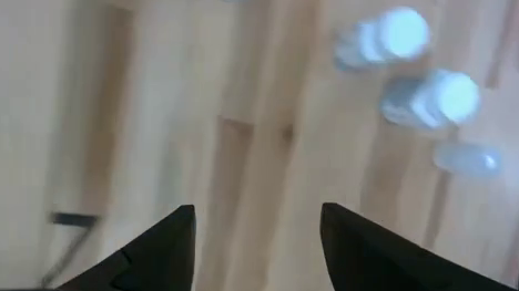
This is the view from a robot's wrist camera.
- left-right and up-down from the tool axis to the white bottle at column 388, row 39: right by 122 mm, up by 48 mm
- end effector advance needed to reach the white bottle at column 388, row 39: 210 mm
